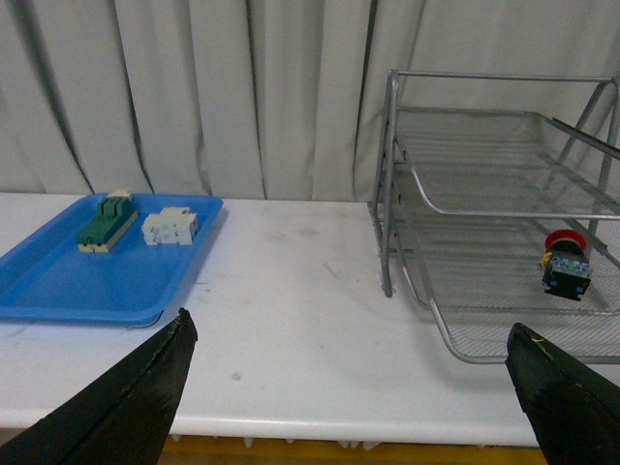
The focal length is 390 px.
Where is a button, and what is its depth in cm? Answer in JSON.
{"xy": [566, 266], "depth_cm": 37.3}
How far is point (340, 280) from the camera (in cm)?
54.5
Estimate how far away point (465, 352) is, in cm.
32.7
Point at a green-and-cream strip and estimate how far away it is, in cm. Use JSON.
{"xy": [107, 222], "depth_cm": 62.4}
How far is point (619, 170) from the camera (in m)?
0.495
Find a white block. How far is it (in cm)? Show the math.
Position in the image: (171, 226)
Opposite edges: (141, 226), (198, 226)
Size in the image = 198 - 141 = 57 px
True size ≈ 8.6 cm
Distance from the camera = focal length × true size / size in the image = 390 × 8.6 / 57 = 58.8 cm
